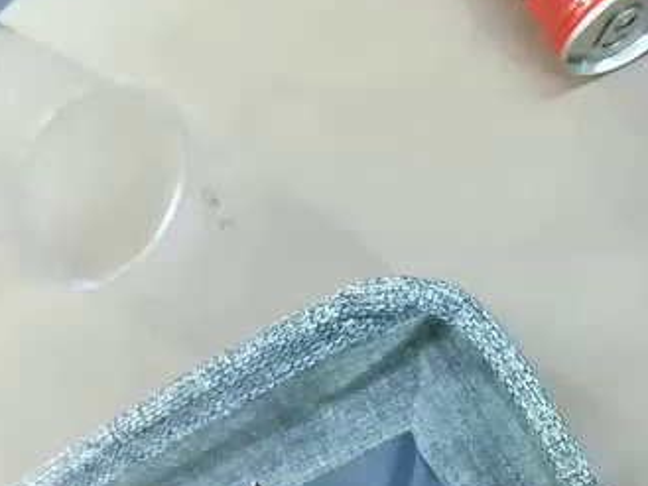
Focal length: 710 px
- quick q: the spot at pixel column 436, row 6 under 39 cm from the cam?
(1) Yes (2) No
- (1)
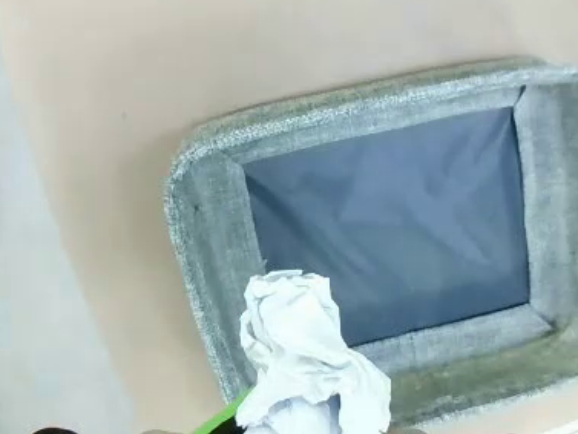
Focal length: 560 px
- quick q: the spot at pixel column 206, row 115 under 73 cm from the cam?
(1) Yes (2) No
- (1)
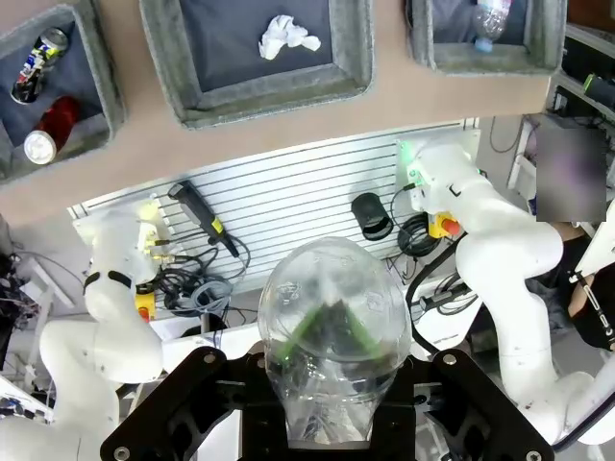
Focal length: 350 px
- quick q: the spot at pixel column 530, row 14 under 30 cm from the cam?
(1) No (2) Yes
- (1)
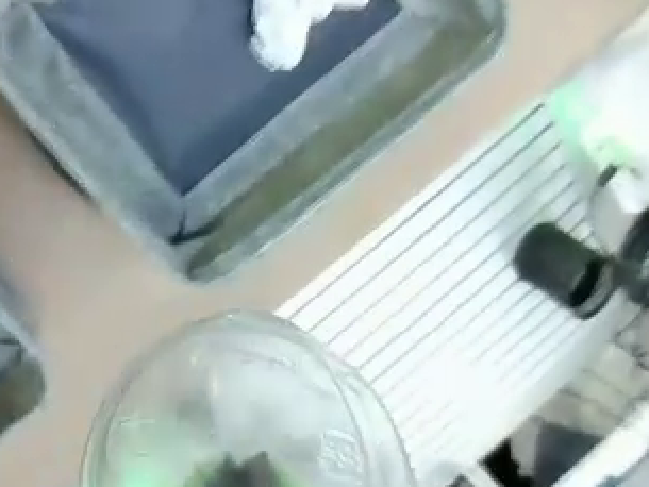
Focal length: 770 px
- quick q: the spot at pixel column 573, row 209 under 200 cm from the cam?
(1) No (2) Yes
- (2)
